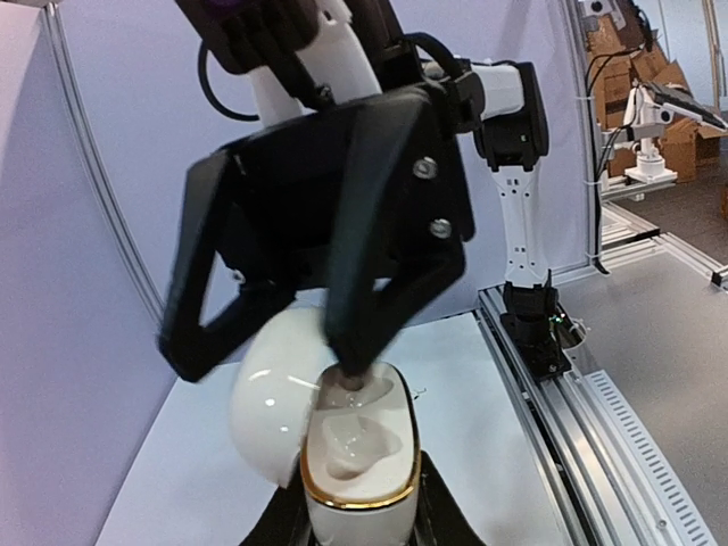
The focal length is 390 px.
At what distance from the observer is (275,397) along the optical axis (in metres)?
0.073

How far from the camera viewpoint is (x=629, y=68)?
107.74 inches

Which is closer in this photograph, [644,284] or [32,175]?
[32,175]

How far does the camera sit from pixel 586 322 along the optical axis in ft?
2.111

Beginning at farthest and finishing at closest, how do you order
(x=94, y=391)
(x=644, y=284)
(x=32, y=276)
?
(x=644, y=284) > (x=94, y=391) > (x=32, y=276)

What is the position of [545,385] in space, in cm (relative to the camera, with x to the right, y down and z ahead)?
(29.5, 18.7, 55.1)

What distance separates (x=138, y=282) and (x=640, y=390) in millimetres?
1014

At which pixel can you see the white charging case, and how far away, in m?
(353, 484), 0.059 m

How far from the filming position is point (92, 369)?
0.588 m

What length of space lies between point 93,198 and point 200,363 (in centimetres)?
81.9

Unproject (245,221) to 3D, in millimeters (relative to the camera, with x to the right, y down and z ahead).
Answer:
(-41, -16, 132)

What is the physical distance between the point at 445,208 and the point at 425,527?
90mm

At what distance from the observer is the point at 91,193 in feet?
2.248

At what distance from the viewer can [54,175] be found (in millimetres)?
573

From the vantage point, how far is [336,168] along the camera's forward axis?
13.0cm

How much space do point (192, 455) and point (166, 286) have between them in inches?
15.89

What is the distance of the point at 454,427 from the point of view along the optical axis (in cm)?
53.6

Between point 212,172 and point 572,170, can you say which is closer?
point 212,172
